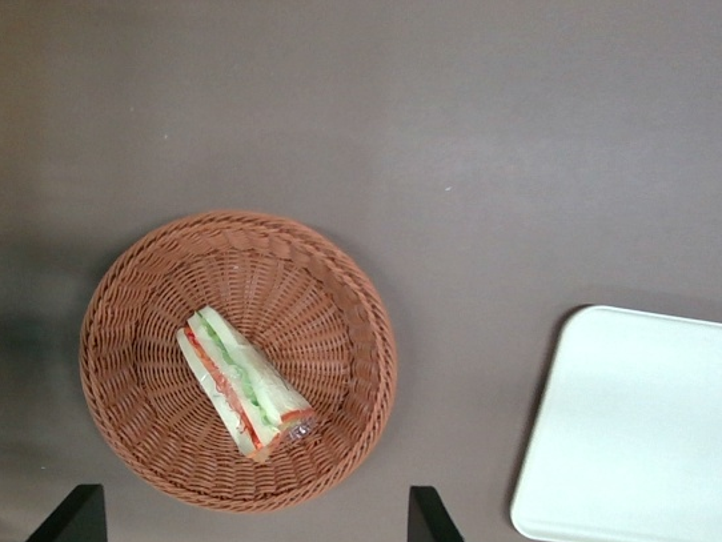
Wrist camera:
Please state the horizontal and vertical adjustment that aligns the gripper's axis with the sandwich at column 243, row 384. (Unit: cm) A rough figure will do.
3 to the left / 4 down
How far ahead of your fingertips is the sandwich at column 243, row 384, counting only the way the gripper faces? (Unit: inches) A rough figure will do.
11
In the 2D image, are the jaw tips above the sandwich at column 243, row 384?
no
